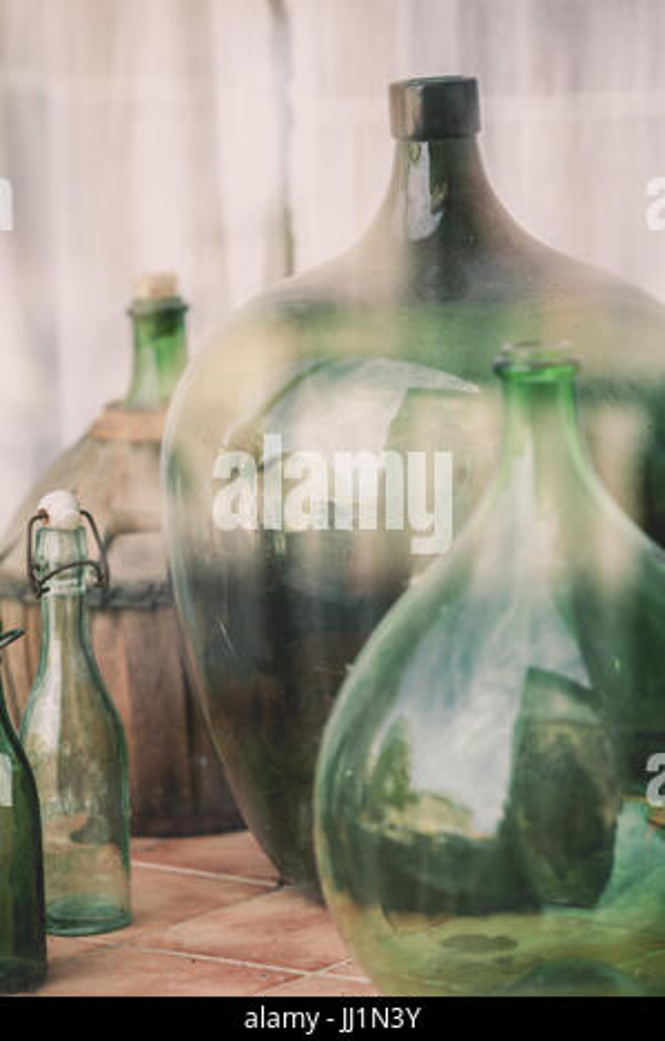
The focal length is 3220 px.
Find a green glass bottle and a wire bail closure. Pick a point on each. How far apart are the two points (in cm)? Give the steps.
Green glass bottle: at (74, 740), depth ≈ 208.3 cm
Wire bail closure: at (65, 568), depth ≈ 204.0 cm
Gap across the image ≈ 11.2 cm
Depth gap = 208.3 - 204.0 = 4.3 cm
Straight-line distance = √(gap across the image² + depth gap²) = √(11.2² + 4.3²) = 12.0 cm
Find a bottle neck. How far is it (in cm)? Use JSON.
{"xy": [544, 441], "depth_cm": 176.4}
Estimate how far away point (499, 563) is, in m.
1.758
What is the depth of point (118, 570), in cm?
227.8
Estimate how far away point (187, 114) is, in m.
2.439
